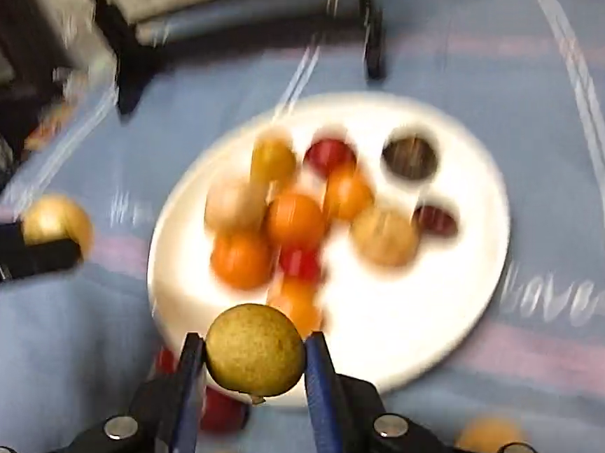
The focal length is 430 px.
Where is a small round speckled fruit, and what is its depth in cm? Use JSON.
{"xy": [253, 349], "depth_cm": 11.0}
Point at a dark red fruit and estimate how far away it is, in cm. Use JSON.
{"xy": [327, 154], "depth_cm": 31.4}
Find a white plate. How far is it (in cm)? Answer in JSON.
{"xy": [389, 328], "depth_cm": 25.0}
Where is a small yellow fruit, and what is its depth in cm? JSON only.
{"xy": [54, 217], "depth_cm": 18.4}
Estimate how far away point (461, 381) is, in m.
0.217
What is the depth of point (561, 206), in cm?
25.0
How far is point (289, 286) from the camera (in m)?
0.261
